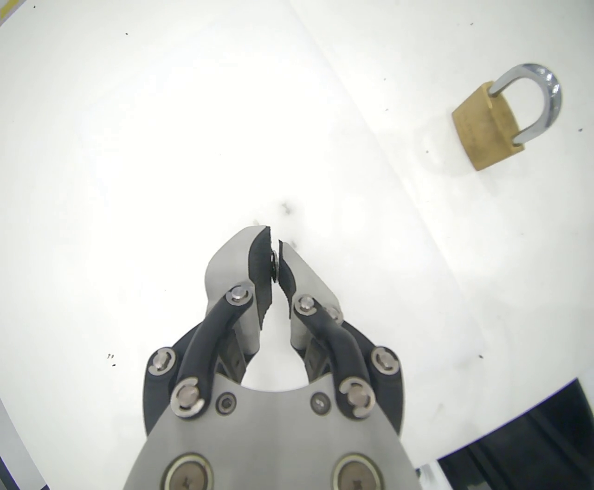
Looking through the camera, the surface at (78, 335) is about 7.3 in away.
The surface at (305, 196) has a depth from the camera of 6.3 in.
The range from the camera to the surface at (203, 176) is 6.7 in.
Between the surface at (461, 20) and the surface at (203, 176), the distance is 9.1 in.
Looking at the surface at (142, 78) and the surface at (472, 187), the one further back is the surface at (142, 78).
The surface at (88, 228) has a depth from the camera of 7.2 in.
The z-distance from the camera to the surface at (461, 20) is 5.8 in.
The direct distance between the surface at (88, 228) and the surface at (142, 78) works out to 5.3 in.
